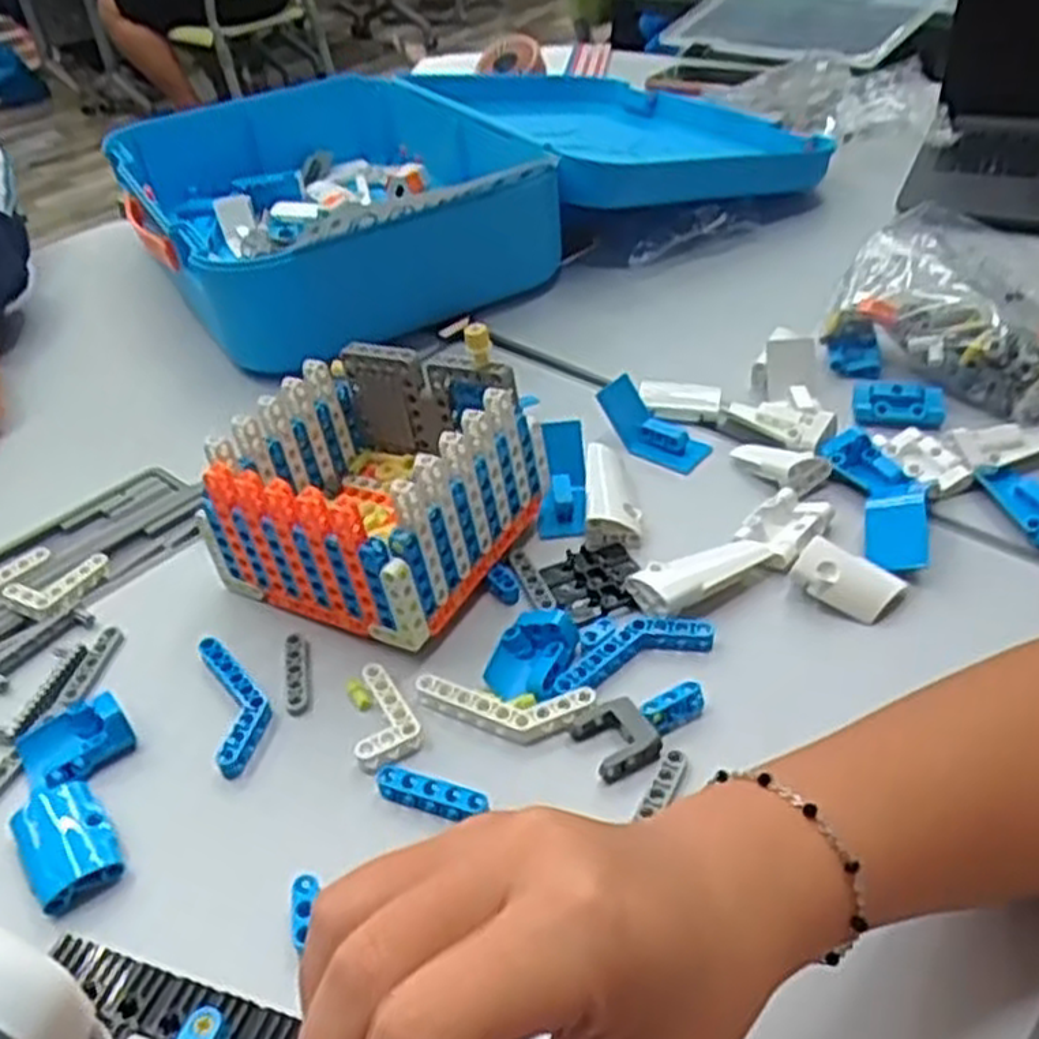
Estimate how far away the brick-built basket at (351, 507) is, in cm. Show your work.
Endpoints: (202, 481), (549, 479)
Physical size ≈ 18.1 cm
Size in pixels = √((549 - 202)² + (481 - 479)²) = 347 px
Focal length ≈ 990 px
Depth = focal length × physical size / size in pixels = 990 × 18.1 / 347 = 51.6 cm
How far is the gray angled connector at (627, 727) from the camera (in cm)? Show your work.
Endpoints: (595, 705), (641, 769)
Physical size ≈ 3.4 cm
Size in pixels = √((641 - 595)² + (769 - 705)²) = 79 px
Depth = focal length × physical size / size in pixels = 990 × 3.4 / 79 = 42.6 cm
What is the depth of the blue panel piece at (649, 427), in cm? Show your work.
Endpoints: (600, 389), (694, 470)
Physical size ≈ 7.5 cm
Size in pixels = √((694 - 600)² + (470 - 389)²) = 124 px
Depth = focal length × physical size / size in pixels = 990 × 7.5 / 124 = 59.9 cm
